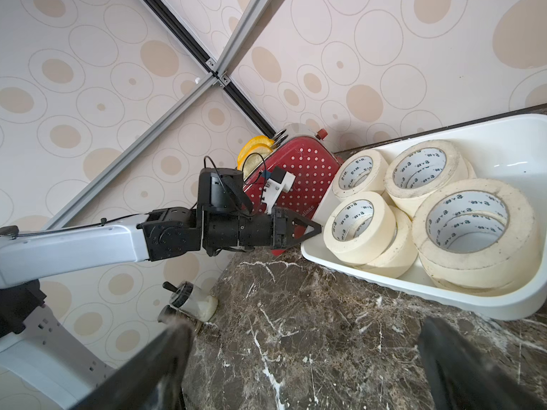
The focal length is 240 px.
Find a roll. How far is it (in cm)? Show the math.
Position in the image: (357, 244)
Endpoints: (330, 251), (388, 206)
Span in pixels = √((388 − 330)² + (251 − 206)²) = 73 px
Actual span ≈ 10.9 cm
Distance from the camera = focal length × actual span ÷ span in pixels = 240 × 10.9 ÷ 73 = 35.8 cm
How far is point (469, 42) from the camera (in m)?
0.41
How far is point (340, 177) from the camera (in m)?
0.49
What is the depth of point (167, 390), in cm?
8.0
